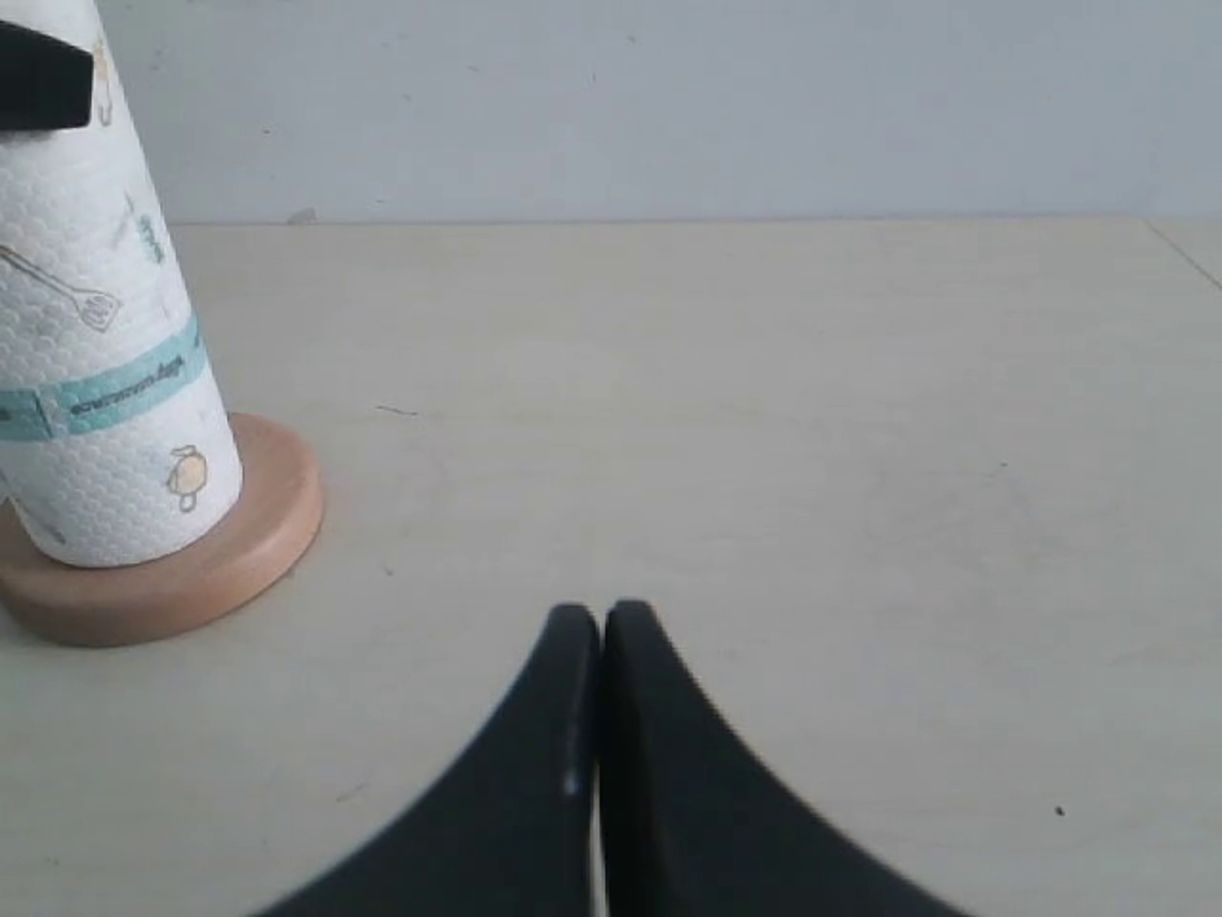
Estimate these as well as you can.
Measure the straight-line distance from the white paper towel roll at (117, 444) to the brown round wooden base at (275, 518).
Around 7.0 centimetres, point to point.
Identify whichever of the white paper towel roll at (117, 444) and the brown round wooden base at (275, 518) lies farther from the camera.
The brown round wooden base lies farther out.
